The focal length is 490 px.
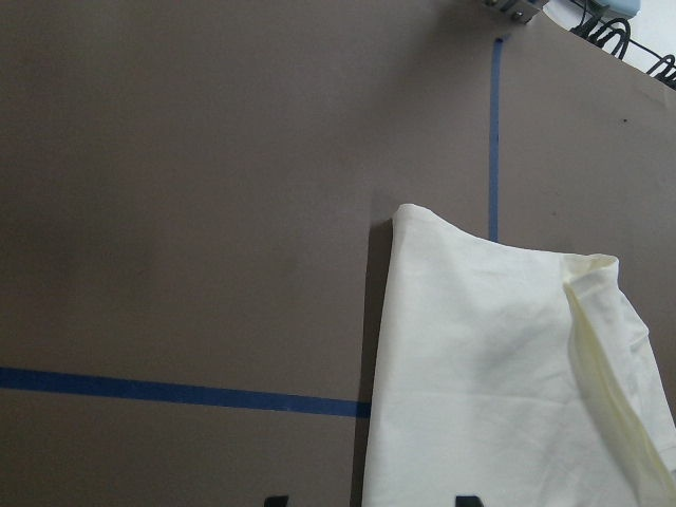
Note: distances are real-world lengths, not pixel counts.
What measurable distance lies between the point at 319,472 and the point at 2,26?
1.043 feet

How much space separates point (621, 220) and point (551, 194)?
3.88 inches

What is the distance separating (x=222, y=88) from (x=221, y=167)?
0.06 metres

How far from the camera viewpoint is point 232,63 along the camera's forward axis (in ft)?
1.09

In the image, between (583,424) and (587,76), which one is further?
(587,76)

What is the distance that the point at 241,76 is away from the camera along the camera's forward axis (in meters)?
0.33

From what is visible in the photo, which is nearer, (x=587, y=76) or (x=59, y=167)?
(x=59, y=167)

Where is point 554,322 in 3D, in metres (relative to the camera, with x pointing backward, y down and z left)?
(-0.416, 0.056, -0.182)

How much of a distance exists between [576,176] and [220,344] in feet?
1.23

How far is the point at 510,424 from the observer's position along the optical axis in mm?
373

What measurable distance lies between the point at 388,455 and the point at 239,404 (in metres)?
0.10

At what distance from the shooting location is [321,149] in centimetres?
35.1

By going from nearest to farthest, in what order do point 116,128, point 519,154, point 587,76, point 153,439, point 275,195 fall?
point 153,439 → point 116,128 → point 275,195 → point 519,154 → point 587,76

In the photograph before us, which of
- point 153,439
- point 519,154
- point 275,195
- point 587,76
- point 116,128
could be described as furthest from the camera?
point 587,76

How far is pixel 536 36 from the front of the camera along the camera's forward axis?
1.609 feet

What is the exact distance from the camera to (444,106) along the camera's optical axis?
0.41m

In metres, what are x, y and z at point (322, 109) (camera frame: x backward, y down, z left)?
(-0.358, -0.107, 0.012)

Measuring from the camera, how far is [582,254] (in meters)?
0.45

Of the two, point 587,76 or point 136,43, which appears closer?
point 136,43

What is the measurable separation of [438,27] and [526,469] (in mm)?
370

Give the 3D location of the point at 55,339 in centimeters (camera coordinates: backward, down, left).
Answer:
(-25.5, 4.3, 14.7)

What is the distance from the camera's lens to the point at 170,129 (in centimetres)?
30.5

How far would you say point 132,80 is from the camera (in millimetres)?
301
